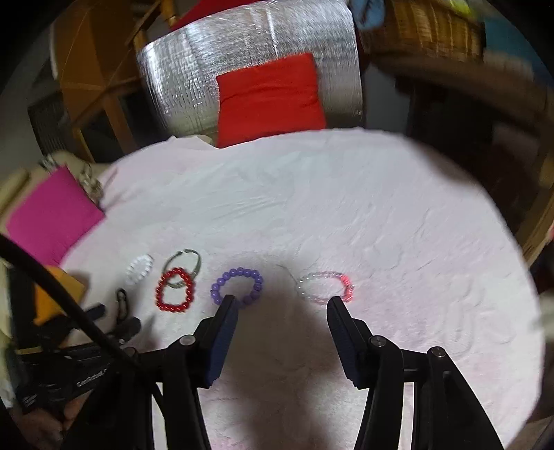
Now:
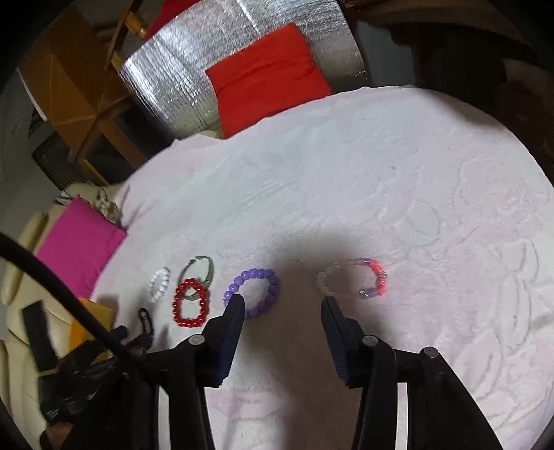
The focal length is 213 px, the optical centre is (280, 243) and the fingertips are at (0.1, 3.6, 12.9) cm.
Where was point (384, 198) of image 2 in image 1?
[359, 228]
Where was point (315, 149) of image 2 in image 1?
[306, 176]
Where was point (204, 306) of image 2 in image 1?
[190, 294]
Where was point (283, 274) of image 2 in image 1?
[267, 276]
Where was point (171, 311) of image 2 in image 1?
[153, 295]
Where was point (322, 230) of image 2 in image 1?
[304, 245]
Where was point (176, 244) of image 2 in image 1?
[162, 235]
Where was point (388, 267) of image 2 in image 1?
[355, 282]
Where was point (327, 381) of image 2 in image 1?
[301, 365]
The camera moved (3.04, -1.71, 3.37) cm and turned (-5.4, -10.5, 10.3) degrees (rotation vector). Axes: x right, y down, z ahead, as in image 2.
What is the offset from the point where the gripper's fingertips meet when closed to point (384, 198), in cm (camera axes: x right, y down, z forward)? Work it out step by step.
Match in image 1: (359, 228)
Lens distortion: too large to triangulate
Estimated depth ~ 19.7 cm
Right of the camera ~ 10.7 cm
Down from the camera ~ -4.6 cm
From the fingertips = (right, down, depth) - fingertips = (10.7, -4.6, 19.7) - (0.1, 3.6, 12.9) = (10.6, -8.2, 6.8) cm
Is that point where the fingertips would close? no
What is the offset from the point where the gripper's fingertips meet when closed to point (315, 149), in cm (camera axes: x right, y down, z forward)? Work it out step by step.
Match in image 1: (306, 176)
Lens distortion: too large to triangulate
Estimated depth ~ 30.3 cm
Right of the camera ~ 5.4 cm
Down from the camera ~ -14.6 cm
From the fingertips = (right, down, depth) - fingertips = (5.4, -14.6, 30.3) - (0.1, 3.6, 12.9) = (5.3, -18.2, 17.4) cm
Is that point where the fingertips would close? no
